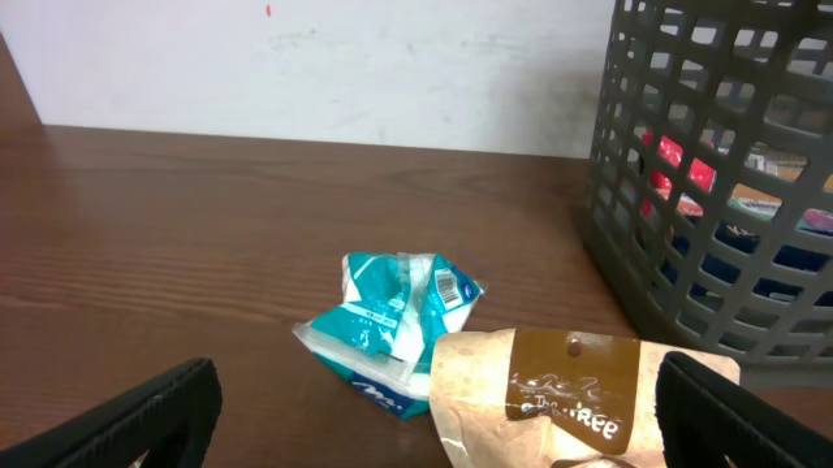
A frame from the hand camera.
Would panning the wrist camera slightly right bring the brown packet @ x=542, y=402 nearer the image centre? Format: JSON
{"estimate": "yes"}
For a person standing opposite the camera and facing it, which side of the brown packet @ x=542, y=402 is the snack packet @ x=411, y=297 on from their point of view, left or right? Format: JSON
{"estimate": "right"}
